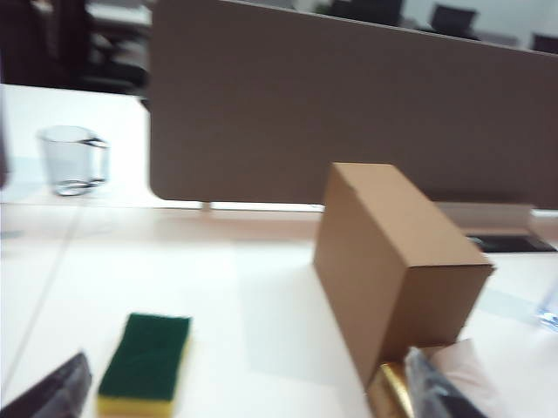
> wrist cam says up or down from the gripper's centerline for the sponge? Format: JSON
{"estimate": "down"}
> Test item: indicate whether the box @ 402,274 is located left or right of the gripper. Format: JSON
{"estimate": "right"}
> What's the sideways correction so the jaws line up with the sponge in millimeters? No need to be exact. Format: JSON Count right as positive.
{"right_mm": -132}
